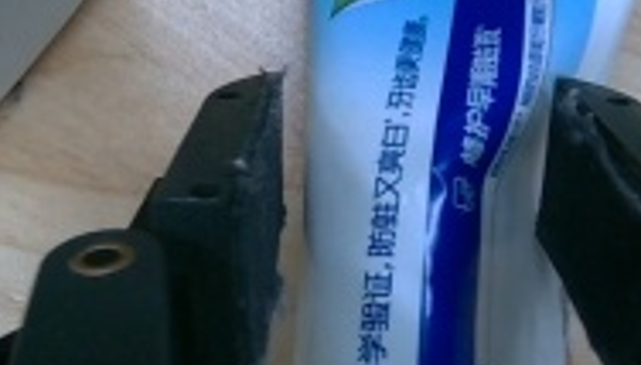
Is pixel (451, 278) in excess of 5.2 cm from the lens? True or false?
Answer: True.
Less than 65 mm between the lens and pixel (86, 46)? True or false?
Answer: False.
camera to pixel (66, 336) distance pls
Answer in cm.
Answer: 6.1 cm.
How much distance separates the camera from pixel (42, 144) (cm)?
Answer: 12.6 cm.
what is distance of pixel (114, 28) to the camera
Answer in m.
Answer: 0.130 m.
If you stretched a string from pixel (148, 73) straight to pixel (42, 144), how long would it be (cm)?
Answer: 2.1 cm.
